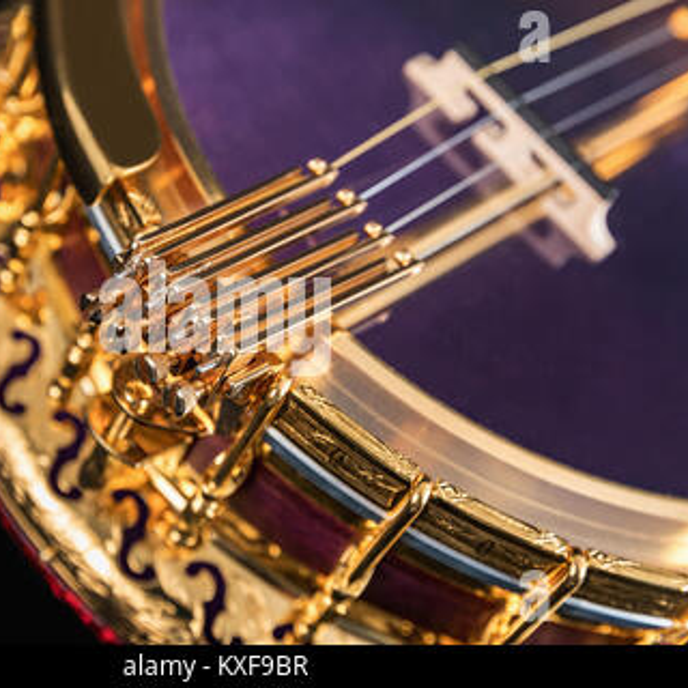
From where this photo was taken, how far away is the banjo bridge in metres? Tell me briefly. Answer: 0.463 metres.
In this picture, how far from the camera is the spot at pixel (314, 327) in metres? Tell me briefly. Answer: It's about 0.432 metres away.
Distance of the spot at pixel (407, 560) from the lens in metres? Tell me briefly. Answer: It's 0.435 metres away.
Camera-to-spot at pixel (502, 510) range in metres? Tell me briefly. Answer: I'd say 0.421 metres.
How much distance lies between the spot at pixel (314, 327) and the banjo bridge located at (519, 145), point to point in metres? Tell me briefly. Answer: roughly 0.073 metres
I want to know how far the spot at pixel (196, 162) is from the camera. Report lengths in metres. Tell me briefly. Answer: Close to 0.453 metres.
